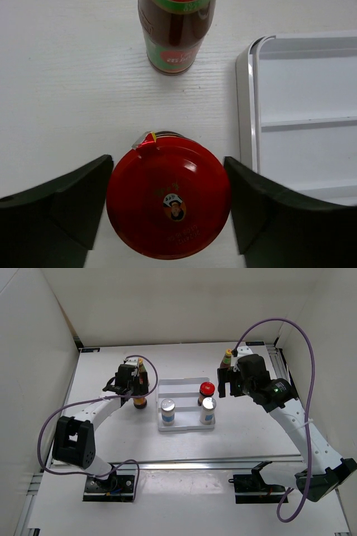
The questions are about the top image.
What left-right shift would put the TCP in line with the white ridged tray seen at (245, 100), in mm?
Right 77mm.

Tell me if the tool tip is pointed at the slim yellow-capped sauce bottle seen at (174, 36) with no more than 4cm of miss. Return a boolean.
False

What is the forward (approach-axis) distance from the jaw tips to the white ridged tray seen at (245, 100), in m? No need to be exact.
0.09m.

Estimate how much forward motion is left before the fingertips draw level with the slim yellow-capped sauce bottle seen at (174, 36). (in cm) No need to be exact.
6cm.

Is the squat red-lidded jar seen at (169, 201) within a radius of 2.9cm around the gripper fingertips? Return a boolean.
False

